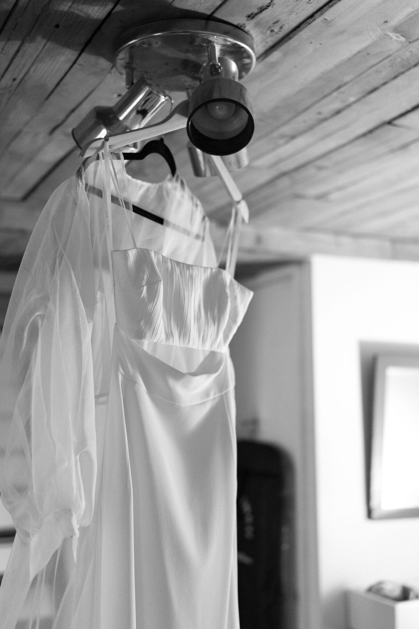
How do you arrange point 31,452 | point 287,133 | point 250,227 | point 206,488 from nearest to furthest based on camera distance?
1. point 31,452
2. point 206,488
3. point 287,133
4. point 250,227

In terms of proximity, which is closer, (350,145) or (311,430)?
(350,145)

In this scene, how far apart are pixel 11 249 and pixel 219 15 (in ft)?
5.02

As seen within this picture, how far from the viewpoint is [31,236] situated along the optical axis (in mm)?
1328

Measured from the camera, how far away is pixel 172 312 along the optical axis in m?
1.38

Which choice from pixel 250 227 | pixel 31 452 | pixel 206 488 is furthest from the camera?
pixel 250 227

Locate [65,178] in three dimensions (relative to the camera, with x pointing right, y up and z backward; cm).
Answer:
(-41, 38, -216)

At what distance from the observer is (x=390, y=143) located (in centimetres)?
189

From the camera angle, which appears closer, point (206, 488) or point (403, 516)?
point (206, 488)

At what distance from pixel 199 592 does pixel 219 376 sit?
0.39 metres

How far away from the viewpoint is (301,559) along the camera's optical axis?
2.70 metres

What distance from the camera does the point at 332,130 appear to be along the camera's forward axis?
1.80 metres

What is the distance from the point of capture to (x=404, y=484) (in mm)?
2771

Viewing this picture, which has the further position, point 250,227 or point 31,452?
point 250,227

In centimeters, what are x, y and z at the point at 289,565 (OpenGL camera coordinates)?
(30, -93, -283)

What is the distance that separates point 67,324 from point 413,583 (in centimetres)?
201

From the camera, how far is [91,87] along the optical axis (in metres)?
1.54

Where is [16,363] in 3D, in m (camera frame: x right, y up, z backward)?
(-0.31, -0.08, -1.26)

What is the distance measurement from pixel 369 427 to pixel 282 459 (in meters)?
0.34

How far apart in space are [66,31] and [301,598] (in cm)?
210

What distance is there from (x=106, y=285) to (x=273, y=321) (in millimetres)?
1652

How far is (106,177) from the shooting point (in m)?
1.32

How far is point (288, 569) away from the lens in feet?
9.28
